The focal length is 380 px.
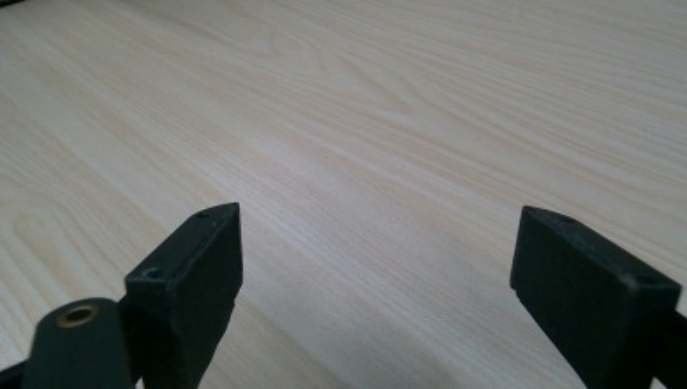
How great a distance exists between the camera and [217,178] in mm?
179

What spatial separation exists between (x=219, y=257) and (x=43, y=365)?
3.5 cm

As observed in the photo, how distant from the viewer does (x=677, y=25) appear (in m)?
0.28

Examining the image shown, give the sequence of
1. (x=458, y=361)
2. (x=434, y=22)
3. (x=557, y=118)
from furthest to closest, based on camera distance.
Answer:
(x=434, y=22)
(x=557, y=118)
(x=458, y=361)

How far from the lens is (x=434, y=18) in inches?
11.06

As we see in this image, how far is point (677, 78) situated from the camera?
240mm

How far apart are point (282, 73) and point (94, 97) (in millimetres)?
108

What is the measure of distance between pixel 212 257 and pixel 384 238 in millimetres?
94

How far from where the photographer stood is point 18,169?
18.0 cm

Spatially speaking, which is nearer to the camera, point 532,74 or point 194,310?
point 194,310

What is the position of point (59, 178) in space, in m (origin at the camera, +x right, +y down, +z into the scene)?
(-0.134, -0.007, 0.177)

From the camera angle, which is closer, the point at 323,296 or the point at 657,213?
the point at 323,296

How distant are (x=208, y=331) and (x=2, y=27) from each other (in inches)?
12.48

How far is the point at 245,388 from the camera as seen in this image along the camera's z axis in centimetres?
12.3

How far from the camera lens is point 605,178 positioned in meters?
0.18

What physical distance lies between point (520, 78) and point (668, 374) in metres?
0.21

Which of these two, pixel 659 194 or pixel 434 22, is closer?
pixel 659 194

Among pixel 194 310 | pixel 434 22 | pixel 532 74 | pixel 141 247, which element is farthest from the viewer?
pixel 434 22

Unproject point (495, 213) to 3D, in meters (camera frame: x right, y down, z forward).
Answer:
(0.067, 0.009, 0.169)

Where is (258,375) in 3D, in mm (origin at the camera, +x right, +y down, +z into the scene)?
(-28, 60, 126)

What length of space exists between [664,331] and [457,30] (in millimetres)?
250

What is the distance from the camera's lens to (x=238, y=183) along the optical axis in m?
0.18

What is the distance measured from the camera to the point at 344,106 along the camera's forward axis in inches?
8.45
